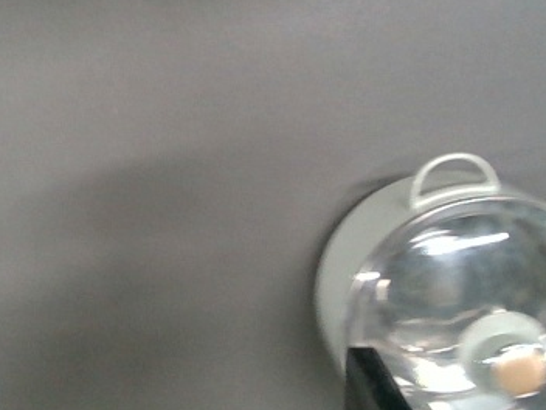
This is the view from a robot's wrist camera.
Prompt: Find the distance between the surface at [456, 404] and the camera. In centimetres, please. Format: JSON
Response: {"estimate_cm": 58.5}

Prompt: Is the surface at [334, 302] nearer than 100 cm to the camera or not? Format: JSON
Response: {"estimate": true}

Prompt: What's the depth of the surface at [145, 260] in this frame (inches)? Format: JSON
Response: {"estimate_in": 24.5}

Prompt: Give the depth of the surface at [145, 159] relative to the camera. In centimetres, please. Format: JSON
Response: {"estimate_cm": 60.1}

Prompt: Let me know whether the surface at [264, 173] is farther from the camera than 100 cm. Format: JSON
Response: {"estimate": false}

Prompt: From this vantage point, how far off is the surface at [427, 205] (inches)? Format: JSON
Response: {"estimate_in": 20.3}

